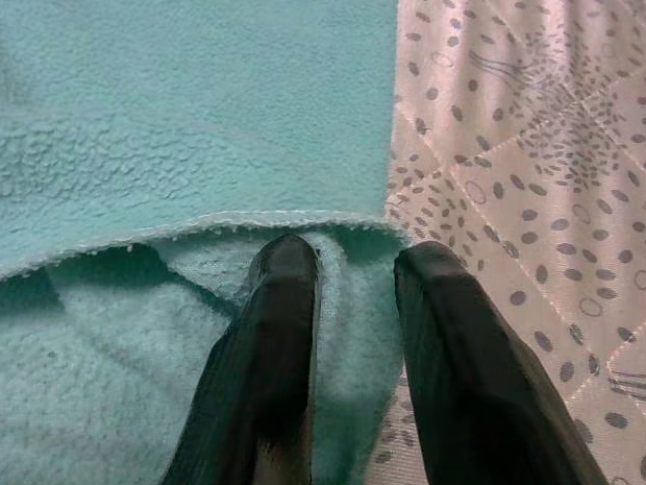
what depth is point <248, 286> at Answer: I'd say 0.092 m.
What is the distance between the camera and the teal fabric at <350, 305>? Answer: The teal fabric at <350, 305> sits about 0.104 m away.
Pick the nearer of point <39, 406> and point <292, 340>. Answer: That's point <292, 340>.
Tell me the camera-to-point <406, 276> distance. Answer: About 0.089 m.
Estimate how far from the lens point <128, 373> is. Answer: Maybe 0.095 m.
